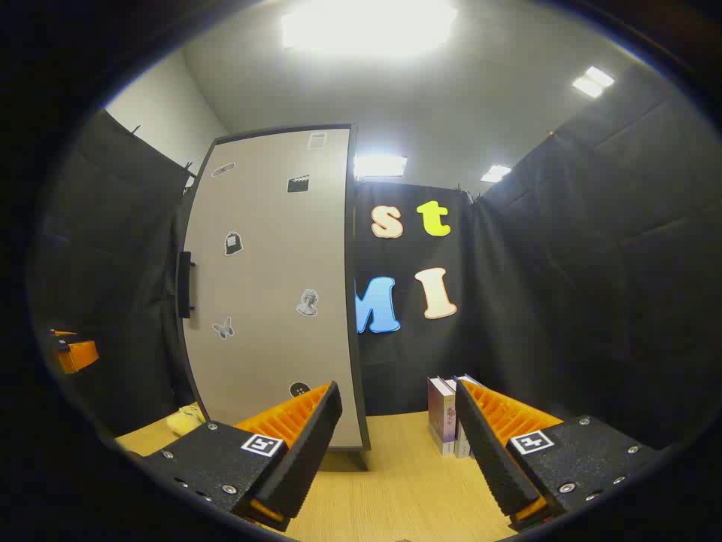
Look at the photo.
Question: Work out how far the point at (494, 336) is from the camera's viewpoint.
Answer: 943 millimeters

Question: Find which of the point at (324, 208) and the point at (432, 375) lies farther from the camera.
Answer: the point at (432, 375)

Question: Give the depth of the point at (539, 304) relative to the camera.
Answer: 704 millimeters

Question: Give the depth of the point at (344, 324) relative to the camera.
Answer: 420 millimeters

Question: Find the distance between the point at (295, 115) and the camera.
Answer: 1935 millimeters

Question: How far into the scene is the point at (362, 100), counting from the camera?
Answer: 1765 millimeters

